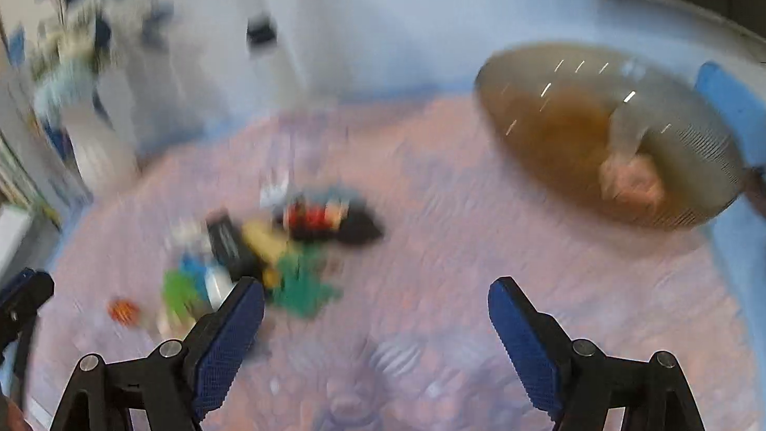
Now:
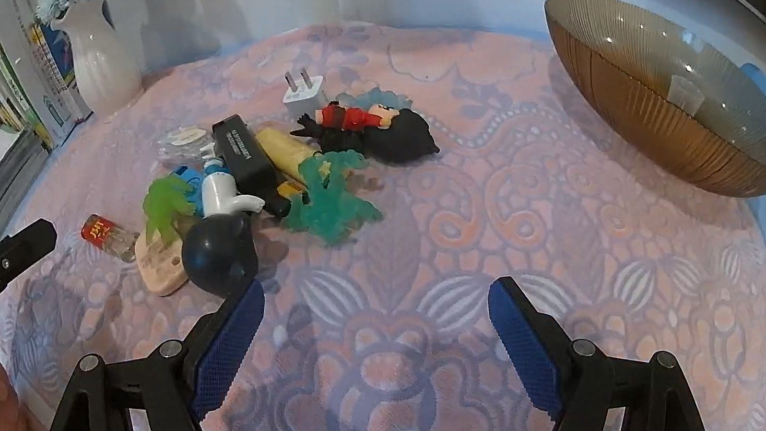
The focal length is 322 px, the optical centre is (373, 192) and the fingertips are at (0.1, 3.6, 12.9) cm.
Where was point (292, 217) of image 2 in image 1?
[275, 299]
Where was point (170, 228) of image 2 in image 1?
[184, 309]
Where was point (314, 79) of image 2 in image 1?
[282, 179]
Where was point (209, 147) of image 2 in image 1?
[207, 246]
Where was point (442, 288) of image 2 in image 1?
[387, 346]
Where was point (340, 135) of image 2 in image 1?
[305, 230]
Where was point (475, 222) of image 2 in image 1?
[414, 291]
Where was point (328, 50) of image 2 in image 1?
[295, 140]
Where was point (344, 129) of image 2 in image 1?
[306, 227]
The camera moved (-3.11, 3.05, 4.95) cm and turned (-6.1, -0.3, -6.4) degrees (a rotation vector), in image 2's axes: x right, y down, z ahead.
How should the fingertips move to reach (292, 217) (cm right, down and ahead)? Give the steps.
Match in image 1: (275, 299)
Lens distortion: too large to triangulate
Depth ≈ 16.4 cm
Right of the camera = (x - centre x) · depth / focal length = (292 - 373) · 16.4 / 322 = -4.1 cm
Down from the camera = (y - centre y) · depth / focal length = (217 - 192) · 16.4 / 322 = 1.3 cm
From the fingertips = (right, down, depth) - fingertips = (-4.1, 1.3, 16.4) - (0.1, 3.6, 12.9) = (-4.2, -2.3, 3.5) cm
Would the fingertips close on that exact spot? no
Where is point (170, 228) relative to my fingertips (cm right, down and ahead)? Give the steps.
Match in image 1: (184, 309)
Lens distortion: too large to triangulate
Depth ≈ 15.9 cm
Right of the camera ≈ -11.8 cm
Down from the camera ≈ 2.0 cm
From the fingertips = (right, down, depth) - fingertips = (-11.8, 2.0, 15.9) - (0.1, 3.6, 12.9) = (-11.9, -1.6, 3.0) cm
Would the fingertips close on that exact spot? no
